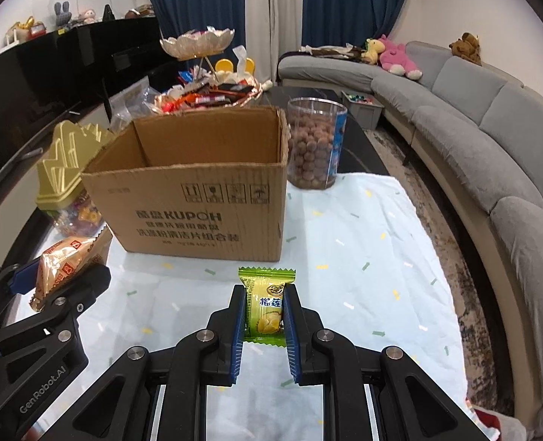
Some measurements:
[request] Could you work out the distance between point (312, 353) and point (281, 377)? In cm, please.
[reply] 17.3 cm.
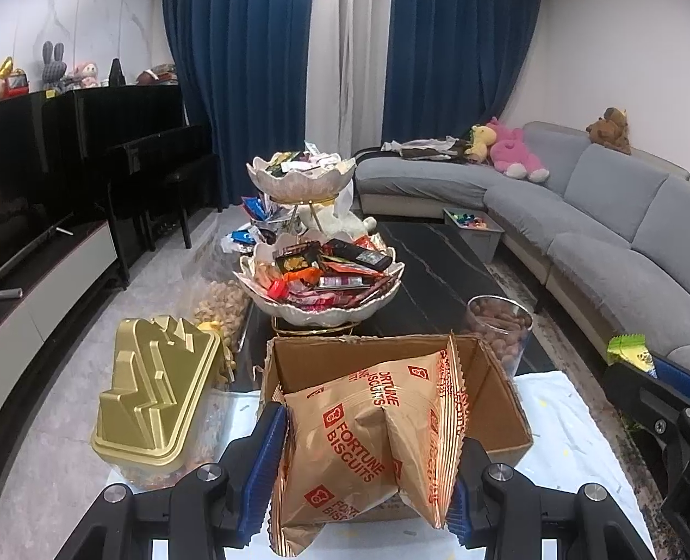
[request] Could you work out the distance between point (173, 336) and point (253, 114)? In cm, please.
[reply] 236.9 cm.
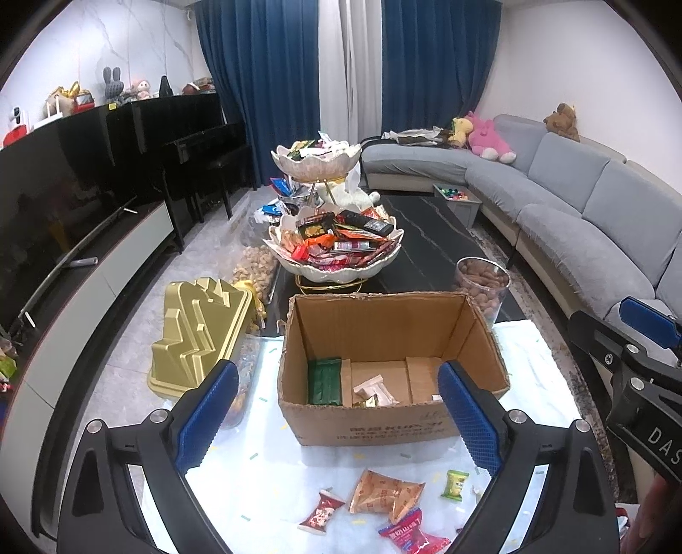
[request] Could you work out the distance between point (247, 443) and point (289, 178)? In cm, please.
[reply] 82.4 cm.
